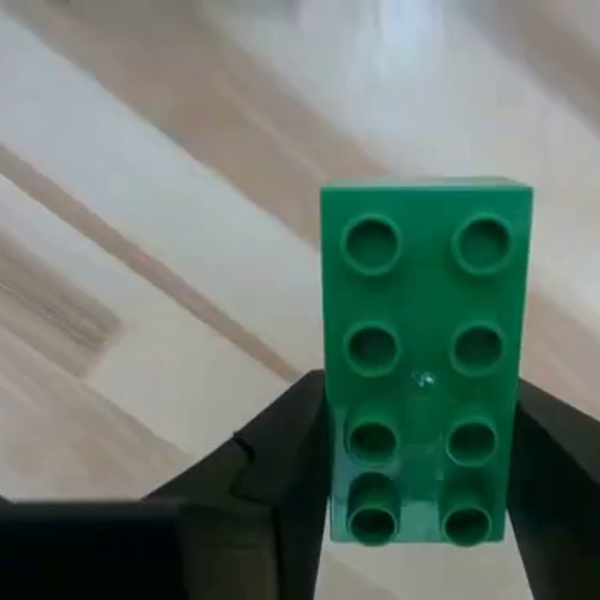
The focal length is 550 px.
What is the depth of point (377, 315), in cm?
8.4
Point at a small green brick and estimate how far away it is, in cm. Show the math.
Position in the image: (424, 239)
Edges: (325, 361), (519, 361)
Apparent span = 519 - 325 = 194 px
Physical span ≈ 3.1 cm
Depth = focal length · physical span / apparent span = 550 · 3.1 / 194 = 8.8 cm
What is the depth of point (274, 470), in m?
0.066
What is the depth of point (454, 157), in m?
0.182
